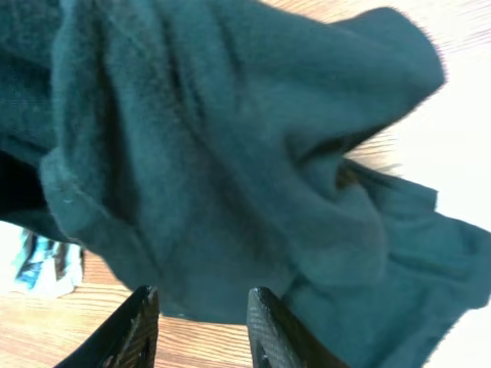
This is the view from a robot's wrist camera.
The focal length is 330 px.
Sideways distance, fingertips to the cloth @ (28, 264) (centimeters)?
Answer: 22 to the left
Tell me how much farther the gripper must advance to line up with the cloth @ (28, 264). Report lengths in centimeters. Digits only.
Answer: 26
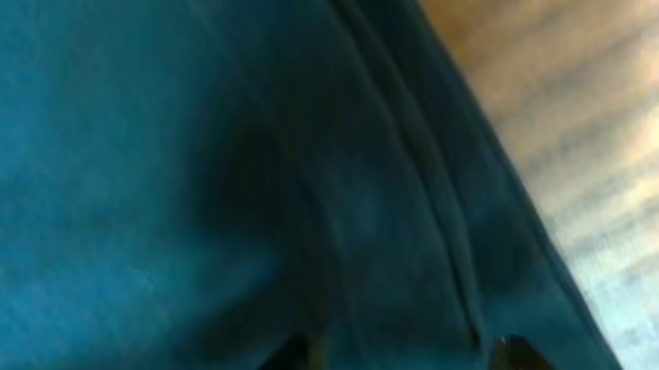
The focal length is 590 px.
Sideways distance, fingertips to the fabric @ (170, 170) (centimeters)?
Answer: 4 to the left
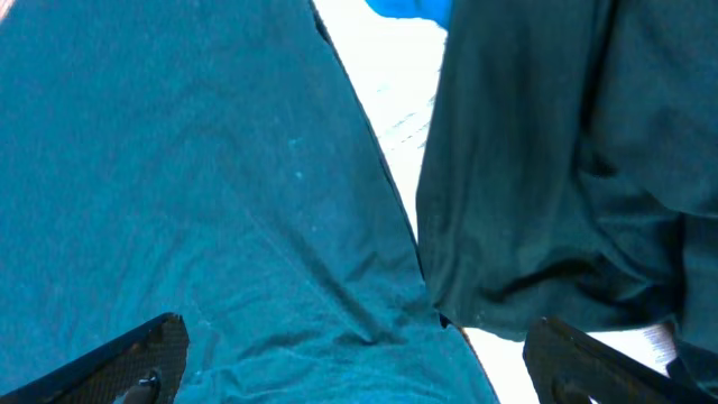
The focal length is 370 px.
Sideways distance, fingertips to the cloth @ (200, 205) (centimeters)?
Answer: 12 to the left
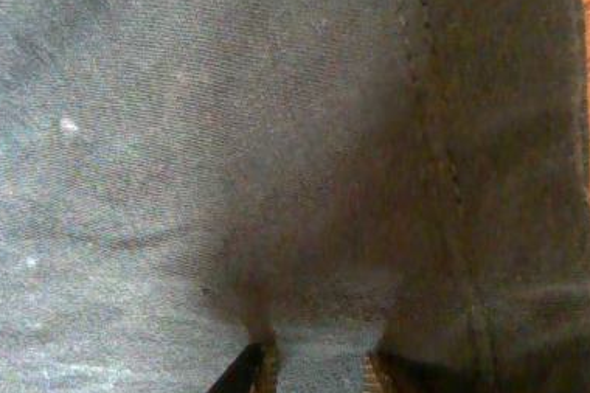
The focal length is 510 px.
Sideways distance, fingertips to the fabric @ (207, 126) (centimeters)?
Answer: 2 to the left
